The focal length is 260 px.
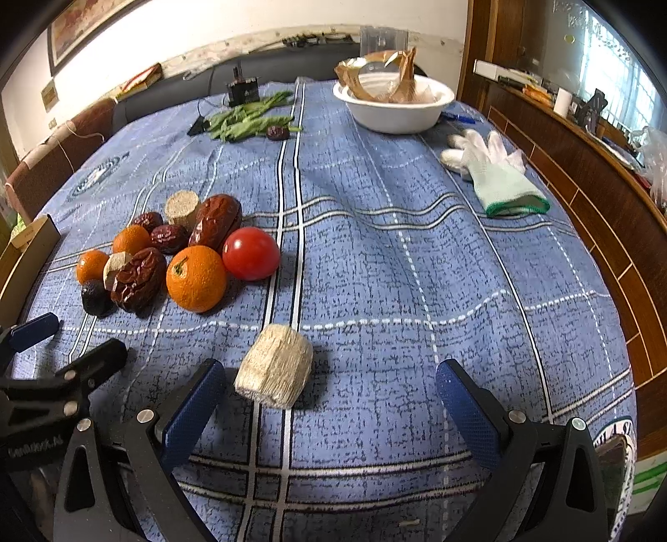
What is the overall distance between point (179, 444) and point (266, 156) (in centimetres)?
23.6

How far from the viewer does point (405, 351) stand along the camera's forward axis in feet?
0.374

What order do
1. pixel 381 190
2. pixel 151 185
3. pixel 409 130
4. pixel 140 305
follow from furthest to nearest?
pixel 409 130 > pixel 151 185 > pixel 381 190 > pixel 140 305

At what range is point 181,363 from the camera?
11.0 cm

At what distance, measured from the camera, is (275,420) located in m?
0.098

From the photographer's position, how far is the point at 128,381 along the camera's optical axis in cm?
9.9

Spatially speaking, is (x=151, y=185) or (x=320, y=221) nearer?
(x=320, y=221)

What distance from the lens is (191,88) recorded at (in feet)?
2.822

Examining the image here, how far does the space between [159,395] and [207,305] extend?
0.053m

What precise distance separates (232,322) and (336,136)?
221mm

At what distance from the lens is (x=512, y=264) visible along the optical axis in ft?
0.473

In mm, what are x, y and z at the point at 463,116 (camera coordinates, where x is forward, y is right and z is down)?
(292, 208, -265)

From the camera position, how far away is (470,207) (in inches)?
7.02

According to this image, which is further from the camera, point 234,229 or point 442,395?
point 234,229

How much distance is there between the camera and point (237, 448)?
0.090 m

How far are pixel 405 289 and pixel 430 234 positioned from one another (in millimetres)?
55

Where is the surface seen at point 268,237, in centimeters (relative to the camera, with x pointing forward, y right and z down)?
(12.7, -3.1, -2.5)

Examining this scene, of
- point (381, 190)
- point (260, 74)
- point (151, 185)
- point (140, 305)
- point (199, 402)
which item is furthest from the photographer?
point (260, 74)

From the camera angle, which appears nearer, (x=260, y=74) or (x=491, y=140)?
(x=491, y=140)

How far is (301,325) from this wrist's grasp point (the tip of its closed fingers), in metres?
0.024

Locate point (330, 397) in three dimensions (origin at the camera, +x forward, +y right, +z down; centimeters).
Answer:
(10.4, 0.0, 4.8)

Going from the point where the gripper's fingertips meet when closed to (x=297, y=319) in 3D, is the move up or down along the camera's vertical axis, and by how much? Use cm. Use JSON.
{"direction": "up", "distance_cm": 2.1}

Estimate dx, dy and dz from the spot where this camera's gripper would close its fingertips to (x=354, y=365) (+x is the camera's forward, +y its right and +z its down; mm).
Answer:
(-17, 10, -2)

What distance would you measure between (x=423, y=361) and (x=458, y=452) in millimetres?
47

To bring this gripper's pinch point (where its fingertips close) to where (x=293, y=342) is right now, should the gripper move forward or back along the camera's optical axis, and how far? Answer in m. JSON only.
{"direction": "back", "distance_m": 0.031}

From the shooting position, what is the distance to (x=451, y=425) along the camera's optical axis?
92mm

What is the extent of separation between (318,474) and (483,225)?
19.2 cm
